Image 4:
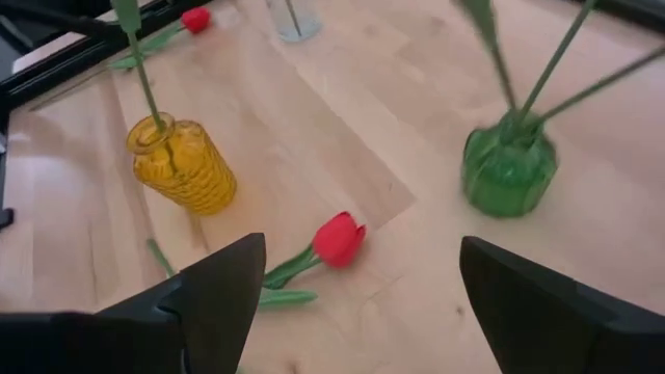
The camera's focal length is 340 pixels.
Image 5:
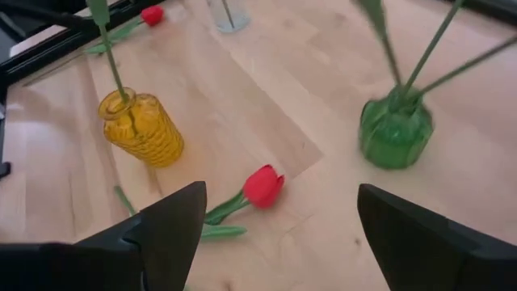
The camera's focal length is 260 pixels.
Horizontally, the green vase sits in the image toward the right.
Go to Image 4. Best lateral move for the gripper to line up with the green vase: right.
